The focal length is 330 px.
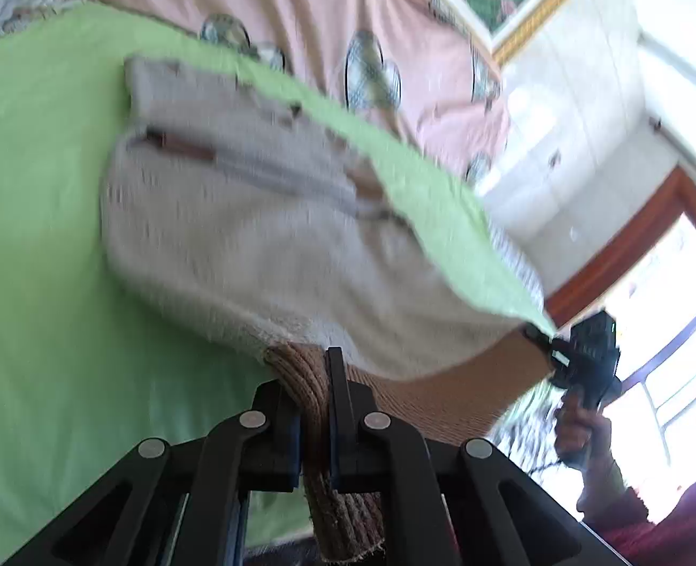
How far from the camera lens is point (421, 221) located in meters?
0.67

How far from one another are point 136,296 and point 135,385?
0.205ft

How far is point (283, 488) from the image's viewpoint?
68 millimetres

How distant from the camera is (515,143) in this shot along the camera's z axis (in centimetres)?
128.2

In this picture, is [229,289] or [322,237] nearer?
[229,289]

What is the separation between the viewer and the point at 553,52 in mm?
927

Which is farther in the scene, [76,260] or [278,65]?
[278,65]

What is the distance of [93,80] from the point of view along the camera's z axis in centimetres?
24.9

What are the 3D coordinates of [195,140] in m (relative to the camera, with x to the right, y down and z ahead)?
(-0.162, -0.154, 0.308)

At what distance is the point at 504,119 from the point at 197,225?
108.4 centimetres

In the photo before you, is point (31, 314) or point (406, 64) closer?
point (31, 314)

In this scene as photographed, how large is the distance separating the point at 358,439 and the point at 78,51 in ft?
1.69

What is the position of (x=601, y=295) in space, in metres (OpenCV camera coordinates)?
(1.641, 0.096, 1.689)

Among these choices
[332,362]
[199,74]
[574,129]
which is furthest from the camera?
[574,129]

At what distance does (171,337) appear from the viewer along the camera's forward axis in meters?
0.19

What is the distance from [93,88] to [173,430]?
0.37 meters

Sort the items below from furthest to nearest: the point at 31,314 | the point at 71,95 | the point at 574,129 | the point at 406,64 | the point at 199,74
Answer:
the point at 574,129 → the point at 406,64 → the point at 199,74 → the point at 71,95 → the point at 31,314

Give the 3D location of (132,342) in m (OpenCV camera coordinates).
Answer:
(-0.130, 0.038, 0.170)

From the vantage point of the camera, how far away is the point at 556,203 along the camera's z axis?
185.3cm

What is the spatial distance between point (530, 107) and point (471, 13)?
57.6cm

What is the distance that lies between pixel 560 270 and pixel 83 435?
96.95 inches

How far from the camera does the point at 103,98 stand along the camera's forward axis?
0.25 meters

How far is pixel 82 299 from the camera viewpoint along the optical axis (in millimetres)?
159
